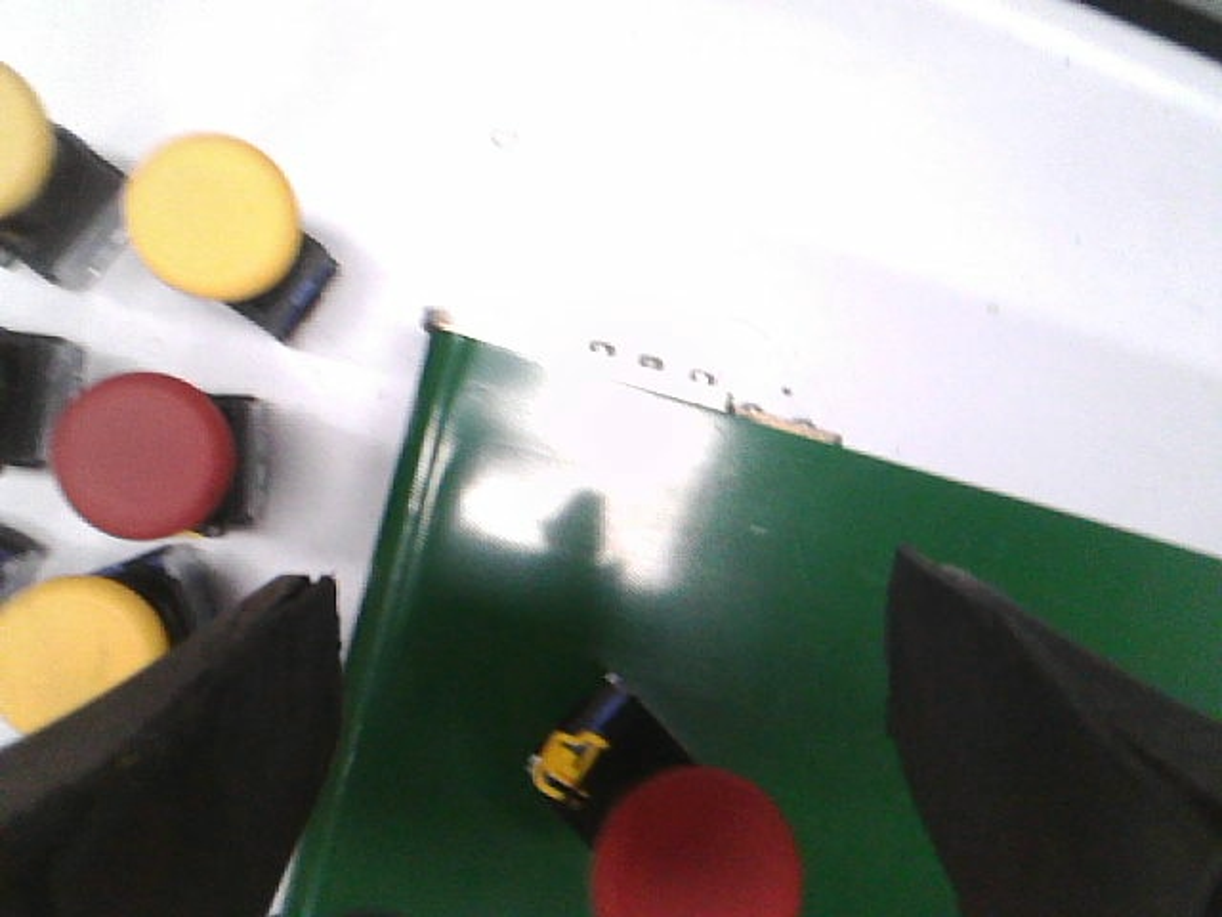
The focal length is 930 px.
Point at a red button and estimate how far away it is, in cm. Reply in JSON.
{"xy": [142, 447], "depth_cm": 21.5}
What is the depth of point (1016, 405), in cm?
33.6
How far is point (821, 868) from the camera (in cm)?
24.5
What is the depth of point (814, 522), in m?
0.249
